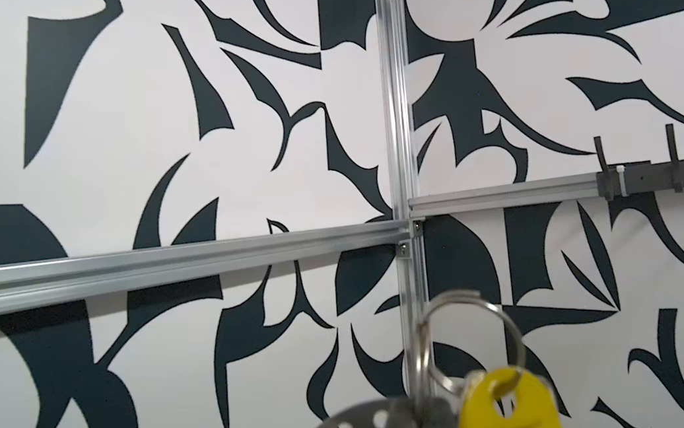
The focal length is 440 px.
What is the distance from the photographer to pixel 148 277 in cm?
42.1

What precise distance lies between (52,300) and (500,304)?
52.6 cm

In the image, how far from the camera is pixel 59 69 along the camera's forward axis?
1.333 feet

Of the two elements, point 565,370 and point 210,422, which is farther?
point 565,370

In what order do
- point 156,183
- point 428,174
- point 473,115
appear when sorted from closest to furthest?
1. point 156,183
2. point 473,115
3. point 428,174

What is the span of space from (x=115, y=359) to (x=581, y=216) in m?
0.542

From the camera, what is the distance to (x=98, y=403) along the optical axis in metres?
0.424

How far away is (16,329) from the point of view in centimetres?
38.6

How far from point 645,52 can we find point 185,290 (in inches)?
23.44

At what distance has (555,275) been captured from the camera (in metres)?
0.584

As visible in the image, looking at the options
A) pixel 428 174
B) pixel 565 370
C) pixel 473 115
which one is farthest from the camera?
pixel 428 174

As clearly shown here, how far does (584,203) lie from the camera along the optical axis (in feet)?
1.813

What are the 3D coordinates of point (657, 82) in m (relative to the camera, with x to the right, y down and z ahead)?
(0.395, -0.153, 0.485)

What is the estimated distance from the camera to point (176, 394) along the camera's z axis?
471mm

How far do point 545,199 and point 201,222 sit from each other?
0.427m

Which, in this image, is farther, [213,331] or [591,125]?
[591,125]

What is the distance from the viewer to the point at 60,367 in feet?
1.333

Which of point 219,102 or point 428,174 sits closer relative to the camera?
point 219,102

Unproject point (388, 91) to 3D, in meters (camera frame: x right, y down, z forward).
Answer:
(0.082, -0.196, 0.731)

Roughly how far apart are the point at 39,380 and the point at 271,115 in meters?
0.322

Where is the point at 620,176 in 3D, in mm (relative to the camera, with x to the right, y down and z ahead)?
(342, -43, 493)

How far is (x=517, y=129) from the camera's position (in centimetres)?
61.2

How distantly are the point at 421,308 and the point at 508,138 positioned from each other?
291 mm
